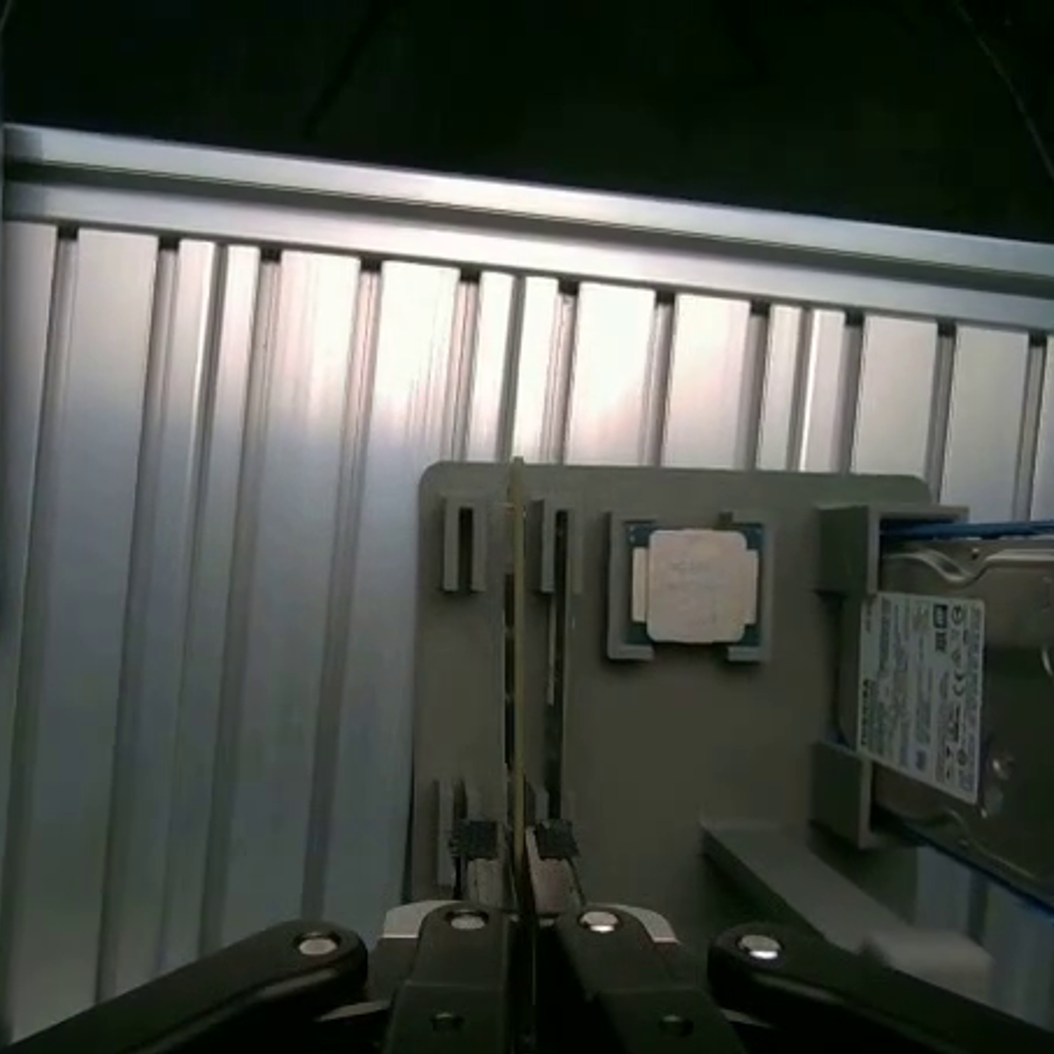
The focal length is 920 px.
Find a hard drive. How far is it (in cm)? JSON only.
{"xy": [1022, 734], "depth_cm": 25.1}
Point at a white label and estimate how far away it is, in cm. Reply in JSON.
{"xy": [920, 641], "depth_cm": 30.0}
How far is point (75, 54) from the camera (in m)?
1.115
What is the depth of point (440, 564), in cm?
34.9
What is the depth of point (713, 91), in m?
1.161
